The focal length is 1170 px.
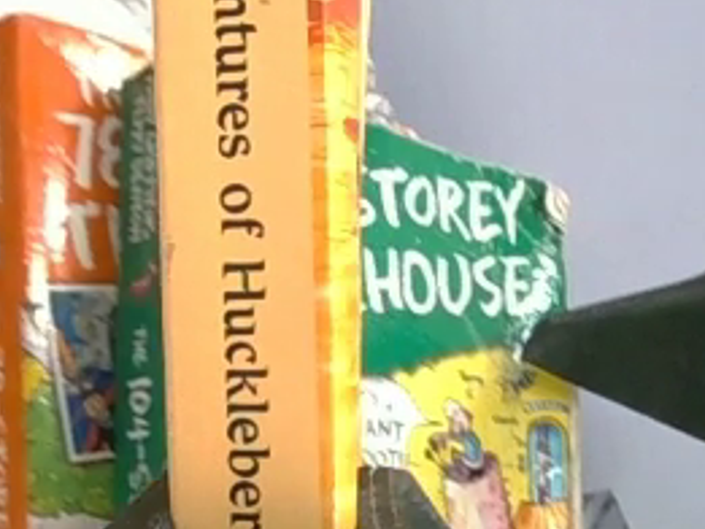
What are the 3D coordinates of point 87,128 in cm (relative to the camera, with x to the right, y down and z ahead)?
(-6.0, -3.1, 26.8)

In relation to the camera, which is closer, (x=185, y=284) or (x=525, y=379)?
(x=185, y=284)

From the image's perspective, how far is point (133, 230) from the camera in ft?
0.847

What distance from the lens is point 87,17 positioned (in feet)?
1.757

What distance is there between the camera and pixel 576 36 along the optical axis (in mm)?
729

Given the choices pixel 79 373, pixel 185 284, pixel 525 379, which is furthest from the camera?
pixel 525 379

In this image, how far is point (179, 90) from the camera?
0.118 meters

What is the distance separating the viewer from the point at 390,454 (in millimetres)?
274

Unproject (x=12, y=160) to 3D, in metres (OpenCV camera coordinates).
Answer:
(-0.074, -0.022, 0.256)

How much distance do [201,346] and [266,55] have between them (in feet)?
0.097

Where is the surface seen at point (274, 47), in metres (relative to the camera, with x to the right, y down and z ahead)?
(-0.008, -0.021, 0.116)

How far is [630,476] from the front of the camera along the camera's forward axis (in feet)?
2.666

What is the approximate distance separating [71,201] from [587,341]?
0.133 meters

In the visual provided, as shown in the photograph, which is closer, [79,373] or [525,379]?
[79,373]

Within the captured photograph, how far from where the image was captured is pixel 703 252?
2.421 ft

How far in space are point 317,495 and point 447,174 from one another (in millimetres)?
208

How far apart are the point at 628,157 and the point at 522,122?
71mm

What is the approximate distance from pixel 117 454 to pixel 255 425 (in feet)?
0.449

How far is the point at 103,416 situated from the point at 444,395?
0.089 m

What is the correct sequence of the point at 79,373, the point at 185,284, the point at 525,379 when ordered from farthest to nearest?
the point at 525,379, the point at 79,373, the point at 185,284

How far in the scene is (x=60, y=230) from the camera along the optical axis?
0.255 meters

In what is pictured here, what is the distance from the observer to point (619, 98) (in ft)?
2.398
